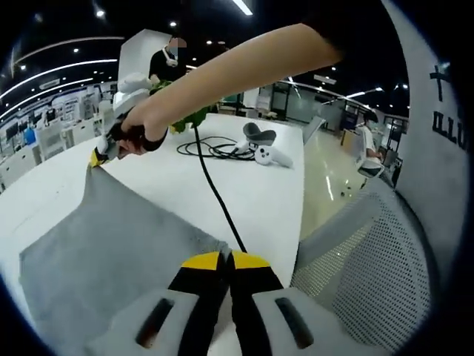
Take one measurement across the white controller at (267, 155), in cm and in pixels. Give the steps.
True size ≈ 12.0 cm
Edge pixels: (254, 154), (288, 157)
Size in the image = √((288 − 254)² + (157 − 154)²) = 34 px
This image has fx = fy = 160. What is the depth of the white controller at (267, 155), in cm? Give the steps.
Distance from the camera = focal length × true size ÷ size in the image = 160 × 12.0 ÷ 34 = 56.5 cm
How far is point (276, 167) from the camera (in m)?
0.525
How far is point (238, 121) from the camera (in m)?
1.324
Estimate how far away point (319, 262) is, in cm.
18.3
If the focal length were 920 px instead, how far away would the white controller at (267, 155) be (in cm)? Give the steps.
Distance from the camera = focal length × true size ÷ size in the image = 920 × 12.0 ÷ 34 = 324.7 cm
